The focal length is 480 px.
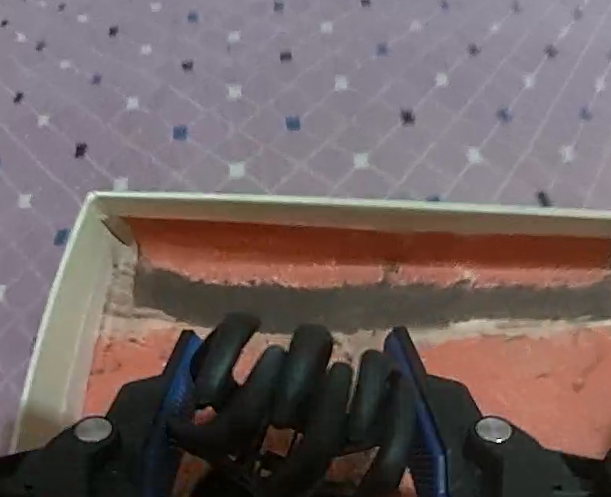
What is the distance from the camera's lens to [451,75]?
23.3cm

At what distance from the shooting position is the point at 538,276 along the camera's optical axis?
0.17 m

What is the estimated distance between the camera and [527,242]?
0.17 meters

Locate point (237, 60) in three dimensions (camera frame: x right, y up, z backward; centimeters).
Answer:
(-3.6, 10.1, -24.1)

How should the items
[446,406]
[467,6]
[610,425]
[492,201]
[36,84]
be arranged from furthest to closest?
1. [467,6]
2. [36,84]
3. [492,201]
4. [610,425]
5. [446,406]

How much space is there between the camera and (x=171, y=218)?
16.1 cm

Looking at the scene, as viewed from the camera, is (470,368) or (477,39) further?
(477,39)

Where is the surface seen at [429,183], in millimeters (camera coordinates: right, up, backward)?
(53, 27, -198)

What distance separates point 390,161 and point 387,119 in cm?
2.6

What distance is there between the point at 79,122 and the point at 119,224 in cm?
9.5

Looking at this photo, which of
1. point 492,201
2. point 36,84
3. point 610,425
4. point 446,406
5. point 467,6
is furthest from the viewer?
point 467,6

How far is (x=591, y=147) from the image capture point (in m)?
0.21

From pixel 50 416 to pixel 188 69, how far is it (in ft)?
0.61

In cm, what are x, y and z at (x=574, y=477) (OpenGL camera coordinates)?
(4.7, -4.1, -6.8)

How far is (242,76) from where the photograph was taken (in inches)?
9.21

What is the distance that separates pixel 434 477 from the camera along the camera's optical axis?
7.2cm

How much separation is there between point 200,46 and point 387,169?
0.13m

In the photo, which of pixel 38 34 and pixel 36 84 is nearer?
pixel 36 84

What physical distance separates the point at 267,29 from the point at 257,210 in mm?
151

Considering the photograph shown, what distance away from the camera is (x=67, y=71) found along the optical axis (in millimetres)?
246

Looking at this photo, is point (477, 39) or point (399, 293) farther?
point (477, 39)

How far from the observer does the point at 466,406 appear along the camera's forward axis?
0.09 m
